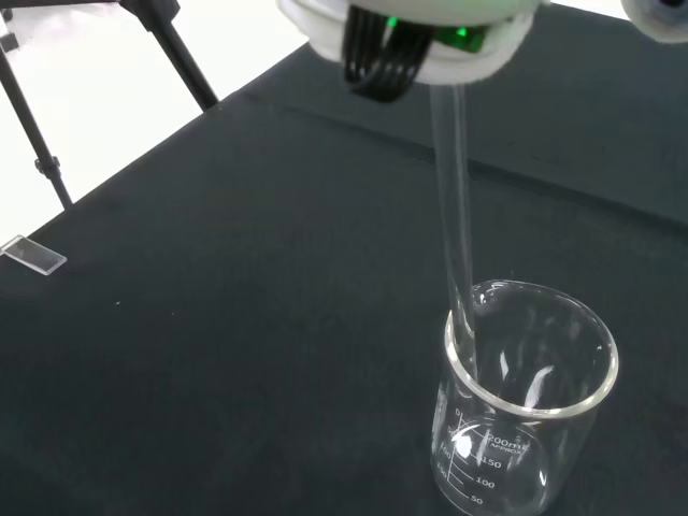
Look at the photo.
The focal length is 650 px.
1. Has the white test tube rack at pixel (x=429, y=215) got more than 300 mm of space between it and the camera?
not in view
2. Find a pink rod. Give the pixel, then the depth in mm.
can't see any pink rod
3. In terms of depth, which comes first from the camera: the surface at (x=608, y=176) or the surface at (x=134, y=71)?
the surface at (x=608, y=176)
4. Estimate depth: the surface at (x=514, y=294). (in mm)
290 mm
5. Where in the image do you see any rod, and how far from the camera (in mm)?
(x=457, y=237), 443 mm
